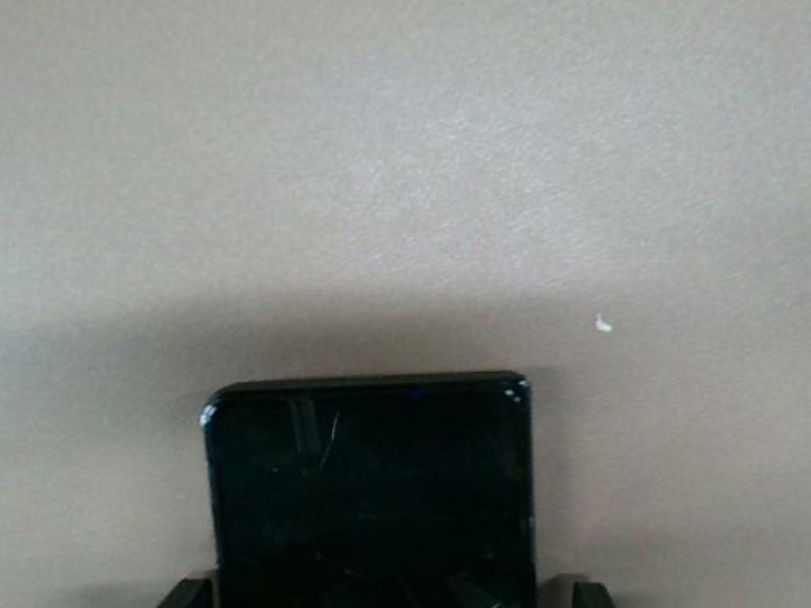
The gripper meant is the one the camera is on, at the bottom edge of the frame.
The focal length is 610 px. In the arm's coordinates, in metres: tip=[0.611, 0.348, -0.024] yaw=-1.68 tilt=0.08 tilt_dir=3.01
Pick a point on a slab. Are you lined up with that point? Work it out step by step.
Slab: pixel (369, 534)
Where the gripper would land: (394, 596)
Offset right in the picture ≈ -0.002 m
Offset up in the picture ≈ 0.030 m
Picture right, in the arm's axes = (cos(yaw), sin(yaw)) = (cos(-1.68), sin(-1.68)) = (-0.109, -0.994)
Picture up, in the arm's axes = (-sin(yaw), cos(yaw)) = (0.994, -0.109)
Move = offset right × picture right + offset up × picture up = -0.002 × (-0.109, -0.994) + 0.030 × (0.994, -0.109) = (0.030, -0.001) m
New position = tip + move = (0.611, 0.348) + (0.030, -0.001) = (0.641, 0.347) m
Distance to move = √(0.030² + (-0.001)²) = 0.030 m
Lined up (within 0.02 m)? 0.030 ≥ 0.02, so no
